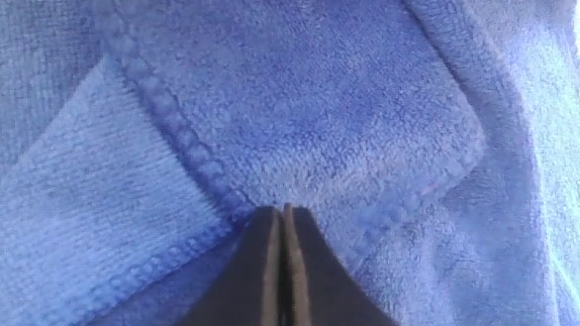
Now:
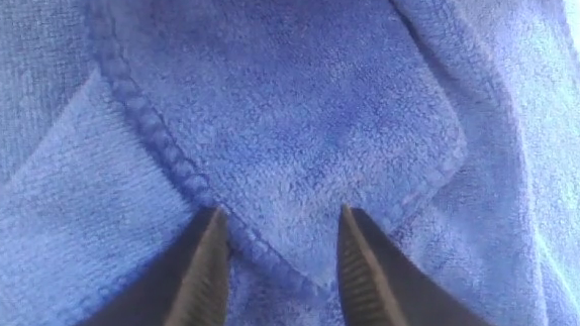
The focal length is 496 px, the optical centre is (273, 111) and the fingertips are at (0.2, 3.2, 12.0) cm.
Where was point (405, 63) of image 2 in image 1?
[421, 56]
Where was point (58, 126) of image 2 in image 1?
[70, 104]
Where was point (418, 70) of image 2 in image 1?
[434, 64]
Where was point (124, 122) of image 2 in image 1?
[139, 103]
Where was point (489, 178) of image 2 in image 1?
[500, 179]
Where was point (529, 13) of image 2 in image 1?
[536, 20]
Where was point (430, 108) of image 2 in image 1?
[450, 100]
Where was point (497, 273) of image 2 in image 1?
[507, 275]
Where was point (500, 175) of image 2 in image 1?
[511, 177]
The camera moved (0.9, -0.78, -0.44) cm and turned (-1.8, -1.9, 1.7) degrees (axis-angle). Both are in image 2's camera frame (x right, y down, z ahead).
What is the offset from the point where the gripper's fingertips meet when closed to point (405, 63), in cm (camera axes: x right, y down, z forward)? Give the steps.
In image 1: (421, 56)
Lens distortion: small
With the camera's turn undone = (421, 56) rotated by (1.8, 1.9, -1.7) degrees = (438, 35)
Disparity in x = 438 − 405 = 33 px
Pixels from centre = 438 − 273 = 165 px
Depth = (focal length × move right − pixels from centre × move ahead) / disparity = (496 × 0.9 − 165 × (-0.44)) / 33 = (446.4 − (-72.6)) / 33 = 519 / 33 = 15.7 cm
Right of the camera = (x − centre x) × depth / focal length = (405 − 273) × 15.7 / 496 = 4.2 cm
Down from the camera = (y − centre y) × depth / focal length = (63 − 111) × 15.7 / 496 = -1.5 cm
Offset = (right, down, depth) − fingertips = (4.2, -1.5, 15.7) − (0.2, 3.2, 12.0) = (4.0, -4.7, 3.7) cm
If I closed now, would that point be between the fingertips? no
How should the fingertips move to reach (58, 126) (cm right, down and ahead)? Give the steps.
In image 1: (70, 104)
Lens distortion: small
With the camera's turn undone = (70, 104) rotated by (1.8, 1.9, -1.7) degrees = (88, 94)
Disparity in y = 94 − 126 = -32 px
Pixels from centre = 94 − 111 = -17 px
Depth = (focal length × move down − pixels from centre × move ahead) / disparity = (496 × (-0.78) − (-17) × (-0.44)) / (-32) = (-386.88 − 7.48) / (-32) = -394.36 / (-32) = 12.3 cm
Right of the camera = (x − centre x) × depth / focal length = (58 − 273) × 12.3 / 496 = -5.3 cm
Down from the camera = (y − centre y) × depth / focal length = (126 − 111) × 12.3 / 496 = 0.4 cm
Offset = (right, down, depth) − fingertips = (-5.3, 0.4, 12.3) − (0.2, 3.2, 12.0) = (-5.5, -2.8, 0.3) cm
If I closed now, would that point be between the fingertips? no
